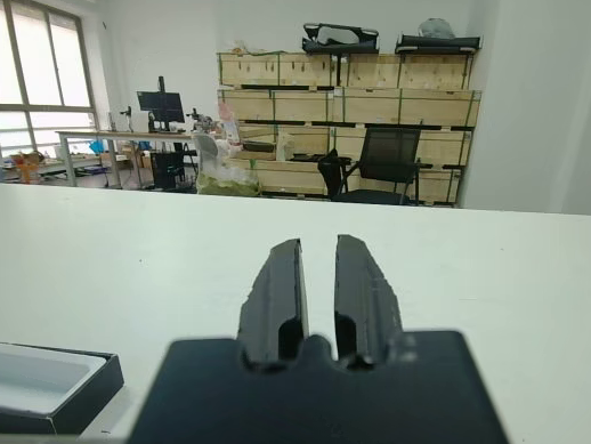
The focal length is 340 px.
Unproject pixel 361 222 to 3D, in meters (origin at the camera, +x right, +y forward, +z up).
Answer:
(0.117, 0.599, 0.000)

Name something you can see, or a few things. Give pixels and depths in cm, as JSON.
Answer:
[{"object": "box", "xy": [15, 384], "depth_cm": 19.6}]

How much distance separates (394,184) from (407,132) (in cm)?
40.0

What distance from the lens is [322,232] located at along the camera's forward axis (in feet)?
1.725

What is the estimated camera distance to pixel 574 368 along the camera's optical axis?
20.5 centimetres

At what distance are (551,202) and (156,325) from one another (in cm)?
241.3

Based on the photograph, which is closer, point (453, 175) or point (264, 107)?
point (453, 175)

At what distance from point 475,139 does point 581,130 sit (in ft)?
2.284

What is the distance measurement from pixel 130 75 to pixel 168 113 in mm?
986

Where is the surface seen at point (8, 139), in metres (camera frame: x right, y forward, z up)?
(-3.152, 4.059, 0.891)

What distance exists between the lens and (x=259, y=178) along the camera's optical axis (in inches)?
113.09

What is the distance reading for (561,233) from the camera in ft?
1.770

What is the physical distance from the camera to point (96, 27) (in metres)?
4.504

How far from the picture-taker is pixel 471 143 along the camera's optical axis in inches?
98.91

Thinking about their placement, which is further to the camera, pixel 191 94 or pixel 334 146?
pixel 191 94

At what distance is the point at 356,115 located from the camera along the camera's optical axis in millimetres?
2751

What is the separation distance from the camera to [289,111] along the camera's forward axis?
2.981 m

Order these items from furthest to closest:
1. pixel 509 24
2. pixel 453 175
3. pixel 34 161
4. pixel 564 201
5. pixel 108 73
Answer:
pixel 108 73, pixel 34 161, pixel 453 175, pixel 509 24, pixel 564 201
